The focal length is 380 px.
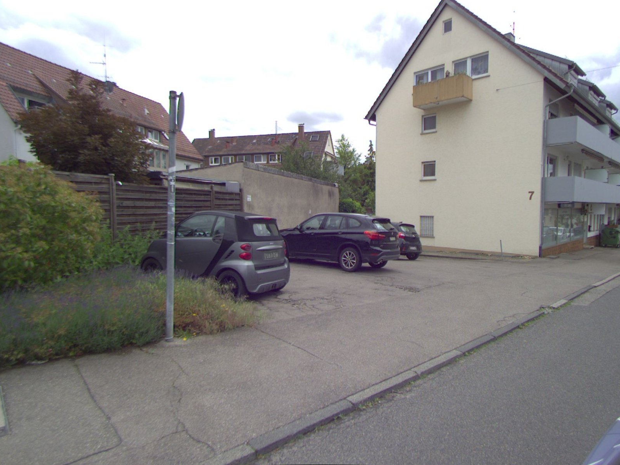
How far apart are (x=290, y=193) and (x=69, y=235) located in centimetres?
1308

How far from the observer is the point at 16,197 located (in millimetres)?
4518

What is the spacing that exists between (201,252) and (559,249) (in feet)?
68.3

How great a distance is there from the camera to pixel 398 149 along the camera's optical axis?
24196 millimetres

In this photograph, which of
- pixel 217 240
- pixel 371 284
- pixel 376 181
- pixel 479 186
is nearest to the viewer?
pixel 217 240

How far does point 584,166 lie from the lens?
79.1ft

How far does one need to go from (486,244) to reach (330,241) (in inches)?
513

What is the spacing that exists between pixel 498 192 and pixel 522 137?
2842 millimetres

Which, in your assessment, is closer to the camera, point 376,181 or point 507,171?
point 507,171

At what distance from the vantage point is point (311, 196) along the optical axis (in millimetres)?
21005

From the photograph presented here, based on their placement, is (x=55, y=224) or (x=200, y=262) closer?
(x=55, y=224)

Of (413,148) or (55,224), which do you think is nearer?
(55,224)

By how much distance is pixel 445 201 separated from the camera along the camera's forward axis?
22.1 m

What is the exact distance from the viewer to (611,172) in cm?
2823

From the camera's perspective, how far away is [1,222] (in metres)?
4.54

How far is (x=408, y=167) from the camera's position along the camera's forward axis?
23.8 meters

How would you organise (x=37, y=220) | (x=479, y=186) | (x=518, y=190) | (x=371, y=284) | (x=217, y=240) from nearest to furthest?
(x=37, y=220) < (x=217, y=240) < (x=371, y=284) < (x=518, y=190) < (x=479, y=186)

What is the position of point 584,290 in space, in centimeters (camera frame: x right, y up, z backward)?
(653, -133, -899)

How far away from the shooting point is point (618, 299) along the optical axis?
8069mm

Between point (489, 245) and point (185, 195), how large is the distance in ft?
54.1

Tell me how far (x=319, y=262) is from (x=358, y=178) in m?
47.8

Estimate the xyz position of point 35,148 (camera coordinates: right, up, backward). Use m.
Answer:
(-5.58, 1.64, -7.96)

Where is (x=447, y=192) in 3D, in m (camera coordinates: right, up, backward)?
(7.97, 2.23, -21.95)
